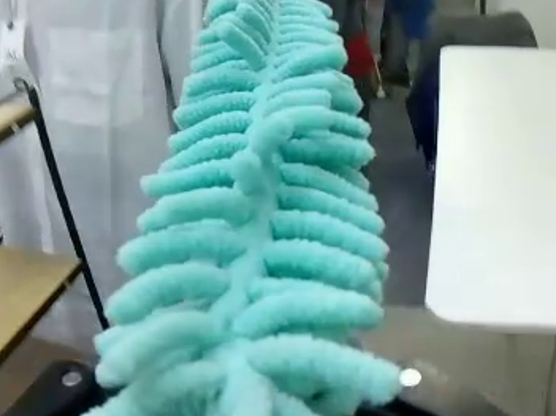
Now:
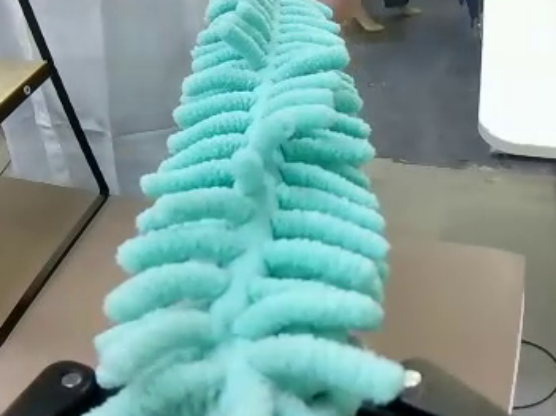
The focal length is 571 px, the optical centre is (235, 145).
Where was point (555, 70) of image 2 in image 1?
[489, 255]
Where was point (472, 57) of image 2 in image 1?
[428, 202]
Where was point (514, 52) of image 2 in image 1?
[456, 240]
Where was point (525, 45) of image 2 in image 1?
[466, 231]
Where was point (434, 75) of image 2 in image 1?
[391, 219]
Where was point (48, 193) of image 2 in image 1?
[67, 355]
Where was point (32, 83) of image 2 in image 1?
[71, 279]
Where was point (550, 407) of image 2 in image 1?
out of view
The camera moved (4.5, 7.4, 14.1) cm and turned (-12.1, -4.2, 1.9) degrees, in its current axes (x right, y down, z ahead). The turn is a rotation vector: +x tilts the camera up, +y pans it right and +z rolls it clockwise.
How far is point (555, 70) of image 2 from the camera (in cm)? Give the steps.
Match in image 1: (489, 255)
Lens distortion: too large to triangulate
Depth ≈ 59.0 cm
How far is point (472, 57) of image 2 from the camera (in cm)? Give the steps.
Match in image 1: (428, 202)
Lens distortion: too large to triangulate
Depth ≈ 213.6 cm
